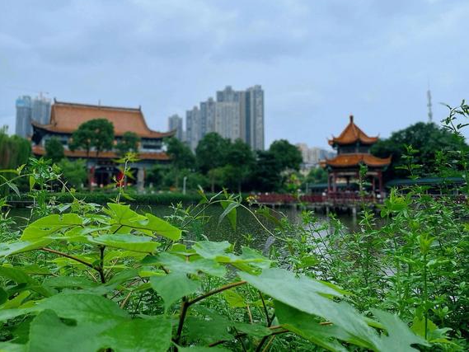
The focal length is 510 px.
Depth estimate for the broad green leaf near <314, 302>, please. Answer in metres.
0.540m
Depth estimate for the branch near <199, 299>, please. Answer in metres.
0.543m
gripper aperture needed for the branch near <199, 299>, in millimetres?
5mm
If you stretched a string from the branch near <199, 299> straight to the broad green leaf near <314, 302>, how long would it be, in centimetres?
12.3cm
